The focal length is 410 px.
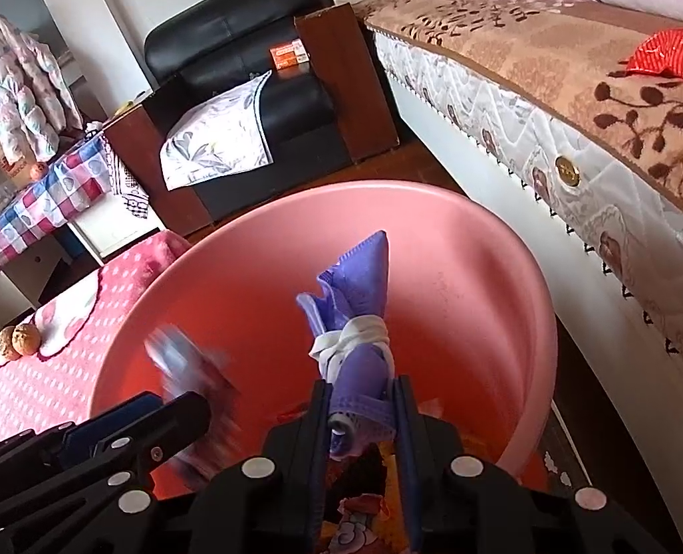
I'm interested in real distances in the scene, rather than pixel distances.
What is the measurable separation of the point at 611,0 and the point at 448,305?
584 mm

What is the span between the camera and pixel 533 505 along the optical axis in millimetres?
67

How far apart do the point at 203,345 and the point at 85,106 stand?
6.653 ft

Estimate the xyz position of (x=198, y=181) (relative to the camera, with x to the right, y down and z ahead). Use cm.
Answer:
(-47.9, -31.8, 128.8)

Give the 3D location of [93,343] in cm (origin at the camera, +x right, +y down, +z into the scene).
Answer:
(-20.5, 5.4, 29.0)

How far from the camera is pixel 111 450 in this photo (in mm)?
98

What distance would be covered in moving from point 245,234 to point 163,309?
7.0 centimetres

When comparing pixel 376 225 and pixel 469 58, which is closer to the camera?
pixel 376 225

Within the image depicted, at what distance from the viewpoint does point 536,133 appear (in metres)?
0.433

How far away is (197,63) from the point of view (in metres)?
1.504

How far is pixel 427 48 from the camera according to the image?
661mm

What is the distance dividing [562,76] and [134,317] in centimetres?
42.4

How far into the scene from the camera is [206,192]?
134.4 cm

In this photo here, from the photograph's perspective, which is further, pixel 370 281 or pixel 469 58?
pixel 469 58

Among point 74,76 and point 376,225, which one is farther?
point 74,76

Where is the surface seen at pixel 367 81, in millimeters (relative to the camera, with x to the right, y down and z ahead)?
(77, -618, 1189)

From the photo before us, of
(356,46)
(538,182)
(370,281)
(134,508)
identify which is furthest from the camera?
(356,46)

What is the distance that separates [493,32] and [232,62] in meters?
1.293

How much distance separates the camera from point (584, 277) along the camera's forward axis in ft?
1.456

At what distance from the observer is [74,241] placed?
191.4 centimetres

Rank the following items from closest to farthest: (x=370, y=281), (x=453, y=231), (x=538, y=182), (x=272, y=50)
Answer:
(x=370, y=281), (x=453, y=231), (x=538, y=182), (x=272, y=50)

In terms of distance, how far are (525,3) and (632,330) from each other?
1.889ft

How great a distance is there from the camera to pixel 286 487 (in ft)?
0.242
